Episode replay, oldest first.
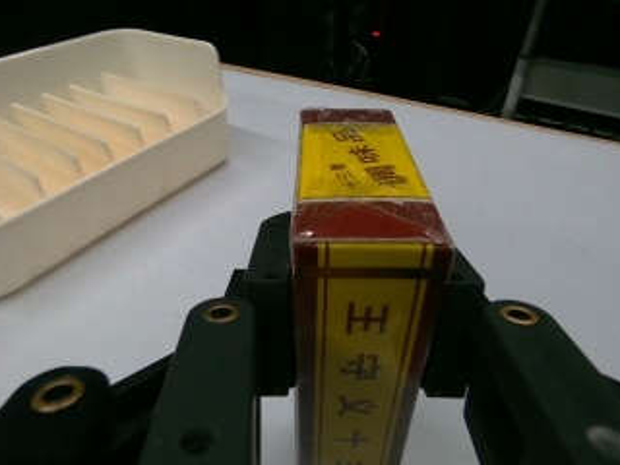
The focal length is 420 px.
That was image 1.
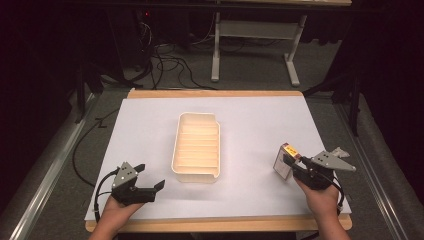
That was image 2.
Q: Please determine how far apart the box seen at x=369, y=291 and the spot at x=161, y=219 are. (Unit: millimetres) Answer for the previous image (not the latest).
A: Close to 261 millimetres.
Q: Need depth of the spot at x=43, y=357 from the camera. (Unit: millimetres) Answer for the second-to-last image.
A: The depth is 217 millimetres.
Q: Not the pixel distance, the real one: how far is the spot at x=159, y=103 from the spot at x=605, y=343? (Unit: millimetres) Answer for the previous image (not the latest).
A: My estimate is 342 millimetres.
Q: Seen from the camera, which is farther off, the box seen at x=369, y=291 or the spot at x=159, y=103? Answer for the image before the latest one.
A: Looks like the spot at x=159, y=103.
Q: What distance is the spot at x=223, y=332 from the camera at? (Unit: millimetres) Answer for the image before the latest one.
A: Roughly 67 millimetres from the viewpoint.
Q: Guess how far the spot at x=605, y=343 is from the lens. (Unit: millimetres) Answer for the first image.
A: 217 millimetres.
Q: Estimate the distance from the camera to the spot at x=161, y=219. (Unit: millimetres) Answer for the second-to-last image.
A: Around 304 millimetres.
